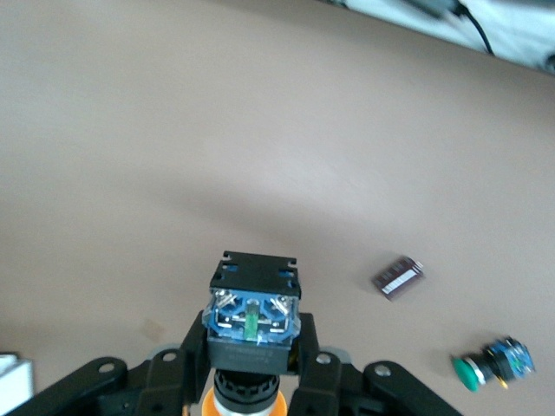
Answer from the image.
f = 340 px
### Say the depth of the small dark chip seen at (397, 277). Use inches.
15.5 in from the camera.

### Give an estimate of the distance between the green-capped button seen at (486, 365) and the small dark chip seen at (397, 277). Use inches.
Around 5.9 in, point to point.

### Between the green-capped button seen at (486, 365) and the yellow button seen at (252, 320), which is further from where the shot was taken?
It would be the green-capped button.

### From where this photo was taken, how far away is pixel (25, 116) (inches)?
Approximately 16.8 in.

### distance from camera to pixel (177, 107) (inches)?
16.4 in from the camera.

